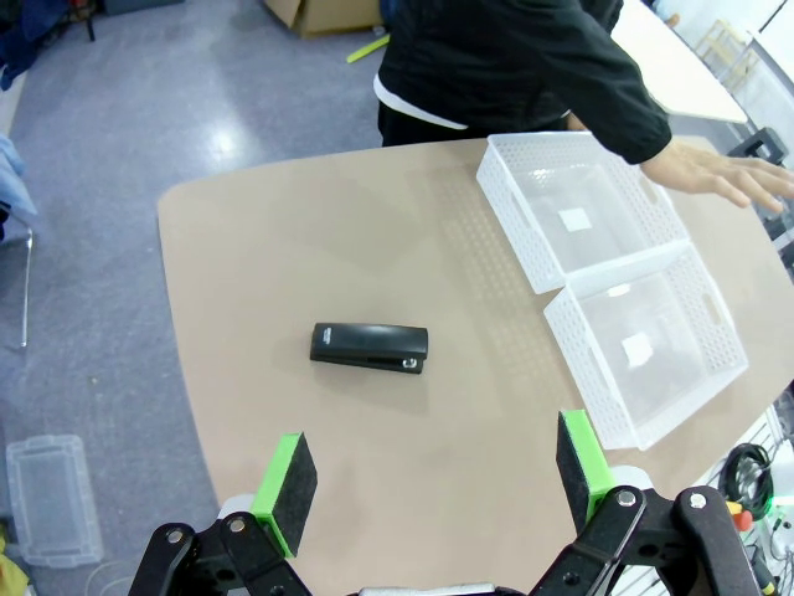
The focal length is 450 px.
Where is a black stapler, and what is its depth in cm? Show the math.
Pixel: (369, 347)
Edge pixels: (312, 340), (427, 351)
Apparent size = √((427 - 312)² + (351 - 340)²) = 116 px
Actual size ≈ 11.2 cm
Depth = focal length × actual size / apparent size = 450 × 11.2 / 116 = 43.4 cm
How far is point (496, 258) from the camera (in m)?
0.567
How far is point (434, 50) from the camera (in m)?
0.599
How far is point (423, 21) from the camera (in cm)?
56.9
